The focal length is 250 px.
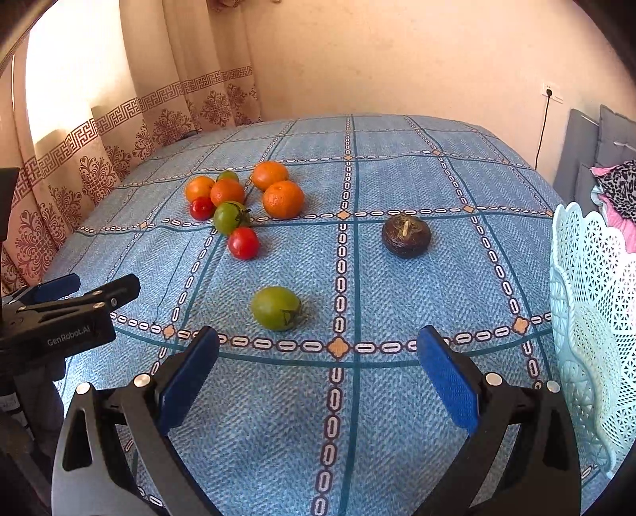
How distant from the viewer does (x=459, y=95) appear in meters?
0.79

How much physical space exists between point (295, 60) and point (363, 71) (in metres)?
0.31

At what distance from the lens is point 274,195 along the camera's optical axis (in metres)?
0.21

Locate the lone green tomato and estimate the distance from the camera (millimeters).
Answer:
(276, 308), 139 millimeters

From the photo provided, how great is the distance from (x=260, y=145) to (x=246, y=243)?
268 millimetres

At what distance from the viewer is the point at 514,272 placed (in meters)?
0.14

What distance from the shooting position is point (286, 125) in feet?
1.54

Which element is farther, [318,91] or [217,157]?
[318,91]

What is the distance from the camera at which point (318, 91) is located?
938mm

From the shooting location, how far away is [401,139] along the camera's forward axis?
335 mm

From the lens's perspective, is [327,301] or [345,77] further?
[345,77]

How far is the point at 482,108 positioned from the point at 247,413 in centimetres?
134.8

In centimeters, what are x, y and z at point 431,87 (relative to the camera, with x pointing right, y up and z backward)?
(52.4, 78.4, -80.4)

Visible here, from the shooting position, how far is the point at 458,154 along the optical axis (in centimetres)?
28.6

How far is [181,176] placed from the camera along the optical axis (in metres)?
0.35

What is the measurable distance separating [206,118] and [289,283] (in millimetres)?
833

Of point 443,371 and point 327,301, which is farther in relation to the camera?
point 327,301

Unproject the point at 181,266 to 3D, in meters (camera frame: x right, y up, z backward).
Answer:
(-0.125, -0.006, -0.205)
